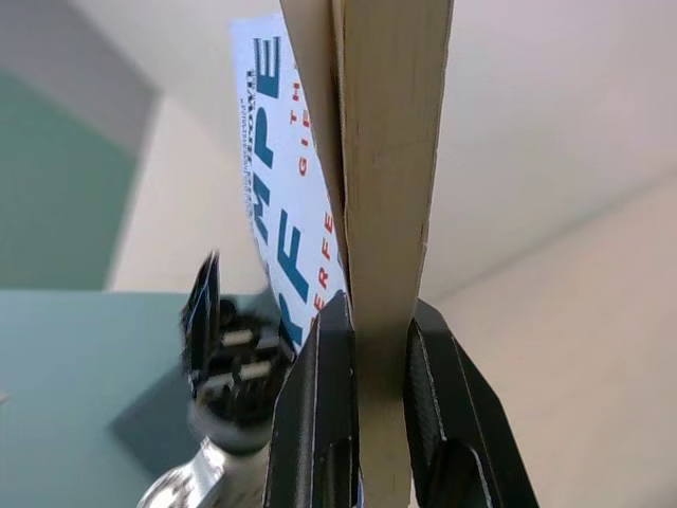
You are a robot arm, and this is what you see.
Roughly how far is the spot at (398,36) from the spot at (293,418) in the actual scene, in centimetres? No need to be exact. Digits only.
6
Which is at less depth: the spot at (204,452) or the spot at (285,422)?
spot at (285,422)
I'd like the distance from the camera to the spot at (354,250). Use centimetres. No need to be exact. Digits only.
7
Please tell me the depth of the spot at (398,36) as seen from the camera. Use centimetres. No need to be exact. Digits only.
6
